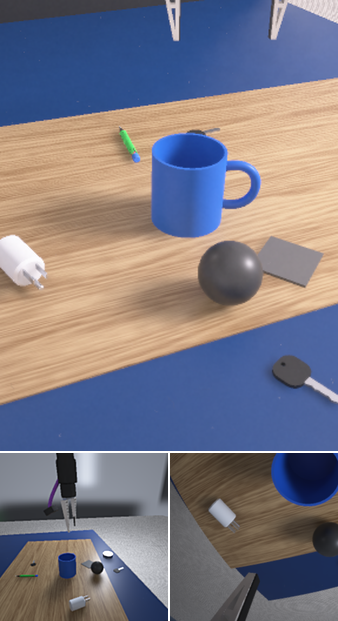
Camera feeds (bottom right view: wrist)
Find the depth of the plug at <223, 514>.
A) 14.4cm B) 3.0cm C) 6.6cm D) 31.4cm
D

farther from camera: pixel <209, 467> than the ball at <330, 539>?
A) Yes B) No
A

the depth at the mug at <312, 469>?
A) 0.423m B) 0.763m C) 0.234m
C

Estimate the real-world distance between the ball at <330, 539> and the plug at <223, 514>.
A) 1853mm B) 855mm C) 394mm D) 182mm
D

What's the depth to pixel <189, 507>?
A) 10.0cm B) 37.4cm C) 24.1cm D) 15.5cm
B

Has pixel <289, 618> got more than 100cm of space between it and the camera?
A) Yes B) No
A

